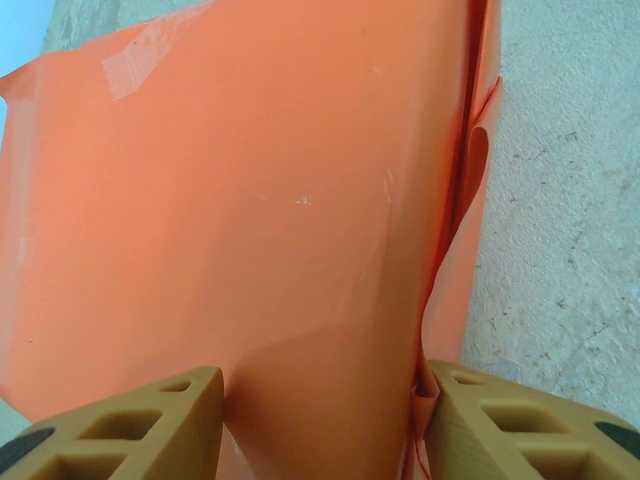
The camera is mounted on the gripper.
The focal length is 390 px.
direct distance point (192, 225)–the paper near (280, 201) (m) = 0.03
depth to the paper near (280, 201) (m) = 0.09
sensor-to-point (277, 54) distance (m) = 0.10
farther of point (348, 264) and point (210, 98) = point (210, 98)
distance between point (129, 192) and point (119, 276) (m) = 0.03
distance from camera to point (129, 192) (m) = 0.12
